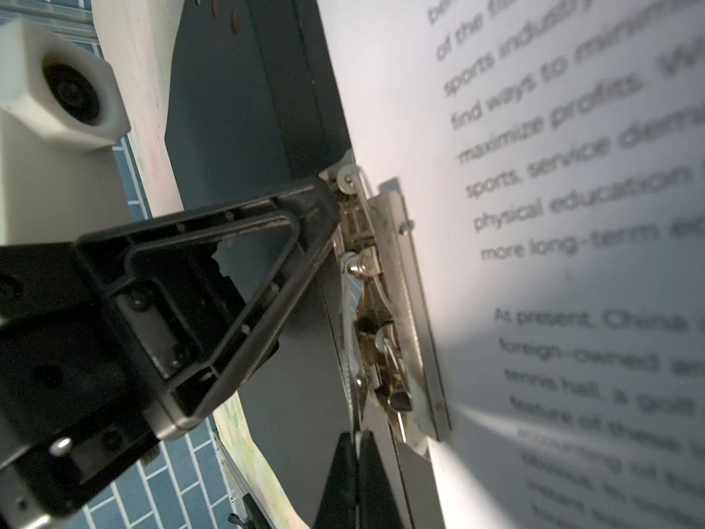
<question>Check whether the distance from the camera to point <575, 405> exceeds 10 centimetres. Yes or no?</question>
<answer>No</answer>
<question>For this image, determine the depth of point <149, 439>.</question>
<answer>Point <149, 439> lies at roughly 9.2 centimetres from the camera.</answer>
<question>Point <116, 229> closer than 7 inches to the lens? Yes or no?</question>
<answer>Yes</answer>
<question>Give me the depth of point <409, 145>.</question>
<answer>The camera is separated from point <409, 145> by 7.6 centimetres.</answer>
